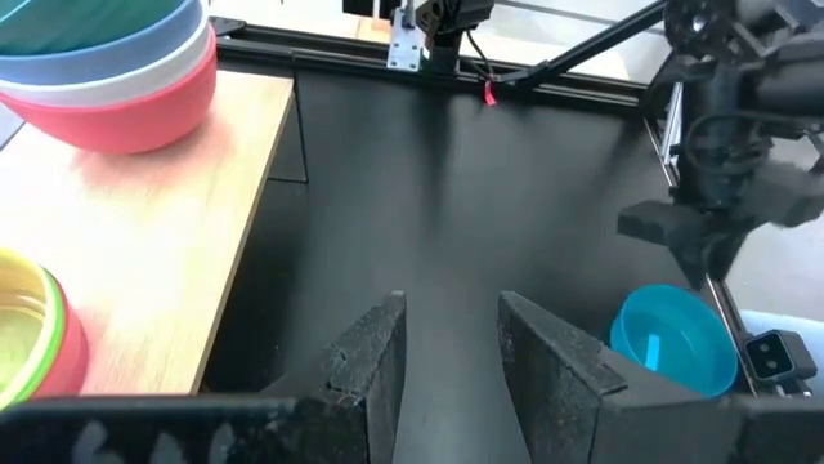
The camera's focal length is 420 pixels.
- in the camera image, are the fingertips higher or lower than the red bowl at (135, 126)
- In the camera image, the fingertips appear lower than the red bowl at (135, 126).
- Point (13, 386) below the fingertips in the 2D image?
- Yes.
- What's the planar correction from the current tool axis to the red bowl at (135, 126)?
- Move the gripper 20.5 centimetres to the left and 2.8 centimetres up.
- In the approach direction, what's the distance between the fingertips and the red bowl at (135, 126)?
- It's 19.8 centimetres.
